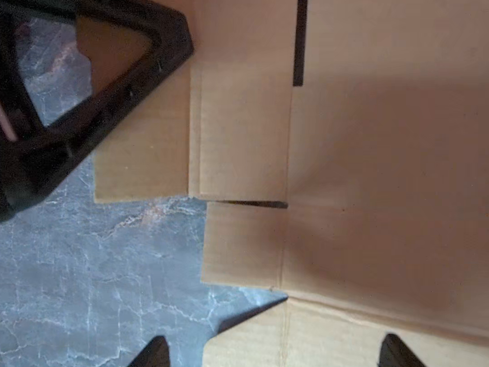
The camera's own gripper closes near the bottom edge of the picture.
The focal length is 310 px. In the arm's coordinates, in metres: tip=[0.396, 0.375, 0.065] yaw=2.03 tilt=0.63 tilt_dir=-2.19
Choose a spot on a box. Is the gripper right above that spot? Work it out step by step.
Box: at (479, 155)
Going straight down, the gripper lands at: (302, 305)
Error right in the picture ≈ 0.074 m
Error up in the picture ≈ 0.061 m
Picture right, in the arm's axes = (cos(yaw), sin(yaw)) = (cos(2.03), sin(2.03)) = (-0.443, 0.896)
Picture up, in the arm's axes = (-sin(yaw), cos(yaw)) = (-0.896, -0.443)
Move = error right × picture right + error up × picture up = 0.074 × (-0.443, 0.896) + 0.061 × (-0.896, -0.443) = (-0.087, 0.039) m
Target = tip + move = (0.396, 0.375) + (-0.087, 0.039) = (0.309, 0.414) m
Length of the move = √((-0.087)² + 0.039²) = 0.095 m
Lined up (within 0.02 m)? 0.095 ≥ 0.02, so no
